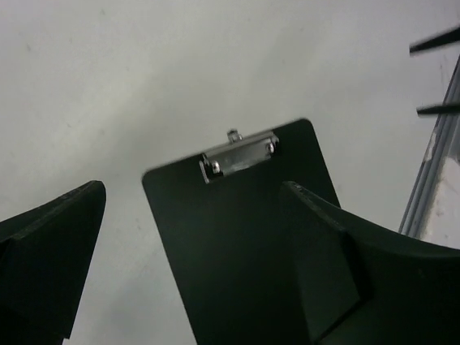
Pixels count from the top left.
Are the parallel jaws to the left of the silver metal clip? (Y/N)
Y.
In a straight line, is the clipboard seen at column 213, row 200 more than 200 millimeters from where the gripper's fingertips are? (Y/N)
N.
